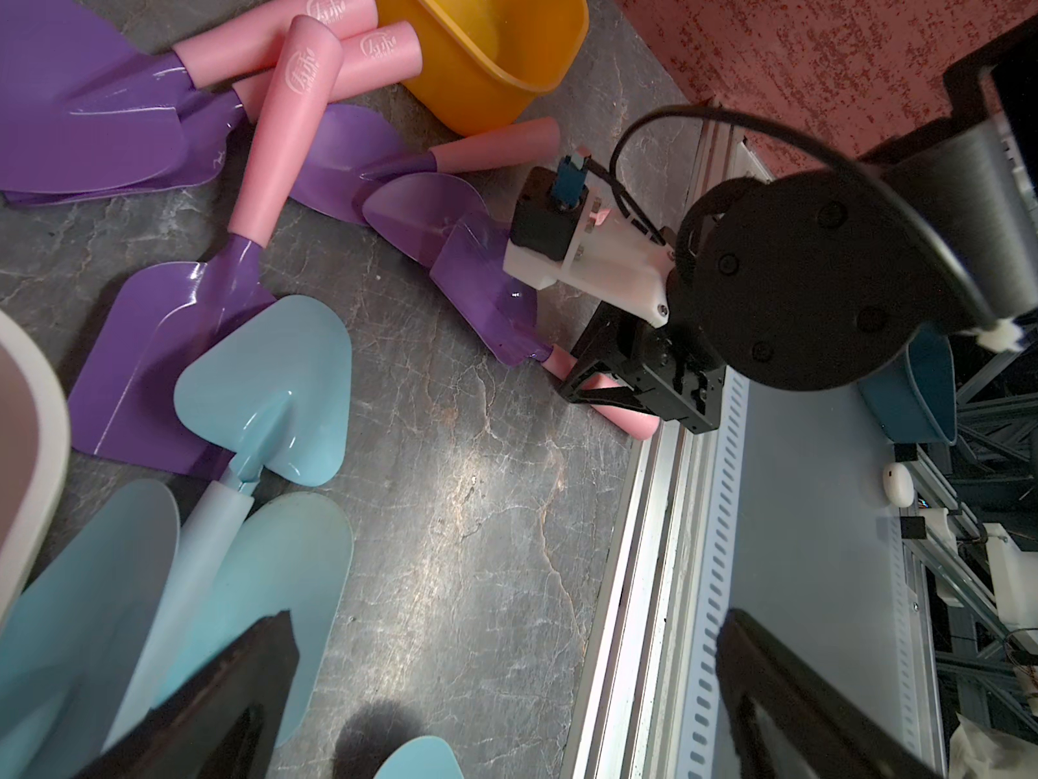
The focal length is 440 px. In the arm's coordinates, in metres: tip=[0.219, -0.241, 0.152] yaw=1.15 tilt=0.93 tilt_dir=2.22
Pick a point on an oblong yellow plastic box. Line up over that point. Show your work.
Oblong yellow plastic box: at (474, 52)
Going straight down, the gripper lands at: (341, 580)
Offset right in the picture ≈ 0.032 m
Offset up in the picture ≈ 0.269 m
Picture right, in the arm's axes = (cos(yaw), sin(yaw)) = (cos(1.15), sin(1.15)) = (0.408, 0.913)
Picture up, in the arm's axes = (-sin(yaw), cos(yaw)) = (-0.913, 0.408)
Move = offset right * picture right + offset up * picture up = 0.032 * (0.408, 0.913) + 0.269 * (-0.913, 0.408) = (-0.233, 0.139) m
Goal = tip + move = (0.219, -0.241) + (-0.233, 0.139) = (-0.014, -0.102) m
Length of the move = sqrt((-0.233)^2 + 0.139^2) = 0.271 m
Lined up to begin with (within 0.02 m)? 0.271 >= 0.02, so no
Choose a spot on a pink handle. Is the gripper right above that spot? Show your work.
Pink handle: at (301, 85)
Going straight down, the gripper lands at: (341, 580)
Offset right in the picture ≈ -0.052 m
Offset up in the picture ≈ 0.206 m
Picture right, in the arm's axes = (cos(yaw), sin(yaw)) = (cos(1.15), sin(1.15)) = (0.408, 0.913)
Picture up, in the arm's axes = (-sin(yaw), cos(yaw)) = (-0.913, 0.408)
Move = offset right * picture right + offset up * picture up = -0.052 * (0.408, 0.913) + 0.206 * (-0.913, 0.408) = (-0.209, 0.037) m
Goal = tip + move = (0.219, -0.241) + (-0.209, 0.037) = (0.010, -0.204) m
Length of the move = sqrt((-0.209)^2 + 0.037^2) = 0.212 m
Lined up (within 0.02 m)? 0.212 >= 0.02, so no
